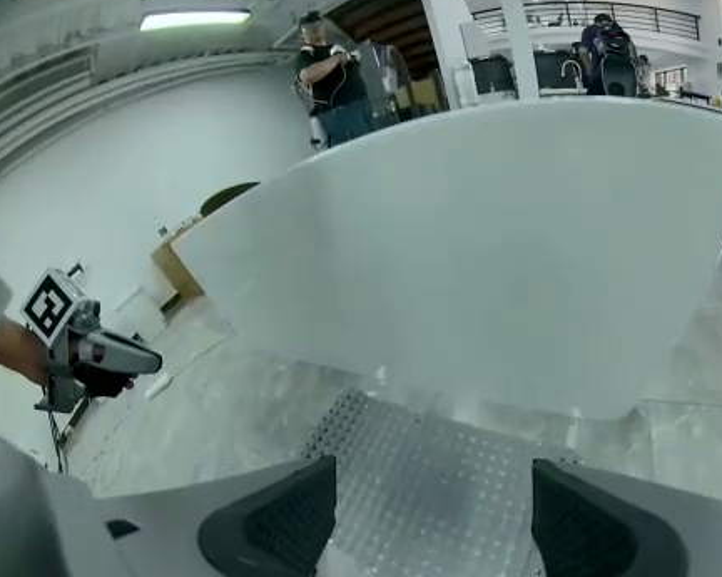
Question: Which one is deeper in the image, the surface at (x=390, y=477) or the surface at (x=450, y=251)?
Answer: The surface at (x=390, y=477).

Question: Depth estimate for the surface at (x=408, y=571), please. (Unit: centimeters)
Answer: 27.5 centimetres.

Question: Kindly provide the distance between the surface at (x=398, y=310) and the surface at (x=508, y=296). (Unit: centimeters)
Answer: 21.2 centimetres.

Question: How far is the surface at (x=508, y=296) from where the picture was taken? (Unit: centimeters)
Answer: 32.7 centimetres.

